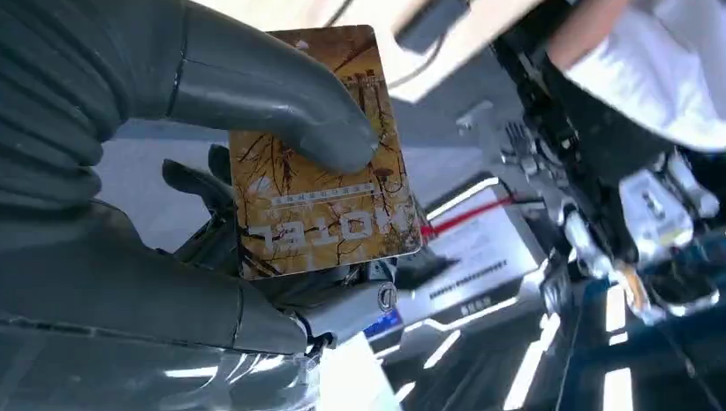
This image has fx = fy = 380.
The distance of the spot at 411,345 from the yellow-brown patterned card near 334,224 is about five hundred eight centimetres.
The distance of the spot at 472,262 from the spot at 414,345 is about one hundred thirty-one centimetres.
The distance of the spot at 350,14 from the spot at 266,237 is about thirty-one centimetres.
The distance of the spot at 268,166 from the spot at 522,278 is about five hundred thirty-two centimetres.
Seen from the camera, the yellow-brown patterned card near 334,224 lies at a depth of twelve centimetres.
Ranking the spot at 268,166 and the spot at 522,278 by depth, the farther comes out as the spot at 522,278.
Relative to the camera, the spot at 414,345 sits at a depth of four hundred eighty-four centimetres.
Of the two, the spot at 350,14 and the spot at 266,237, the one nearest the camera is the spot at 266,237.
